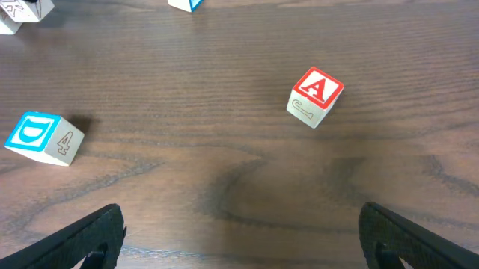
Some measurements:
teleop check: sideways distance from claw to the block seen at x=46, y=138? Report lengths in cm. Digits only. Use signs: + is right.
-13.4

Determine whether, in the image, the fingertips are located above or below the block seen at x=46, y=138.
below

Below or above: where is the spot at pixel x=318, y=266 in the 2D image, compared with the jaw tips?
below

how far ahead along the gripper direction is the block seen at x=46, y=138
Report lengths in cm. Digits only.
7.9

